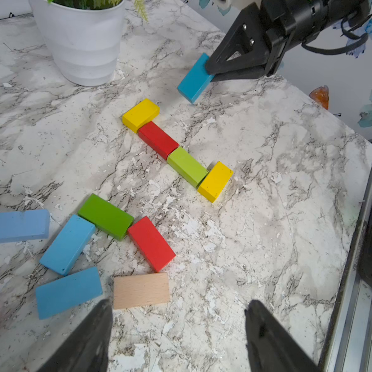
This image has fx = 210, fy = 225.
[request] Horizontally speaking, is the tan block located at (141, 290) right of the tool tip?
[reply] no
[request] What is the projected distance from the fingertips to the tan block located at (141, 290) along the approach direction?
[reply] 0.093 m
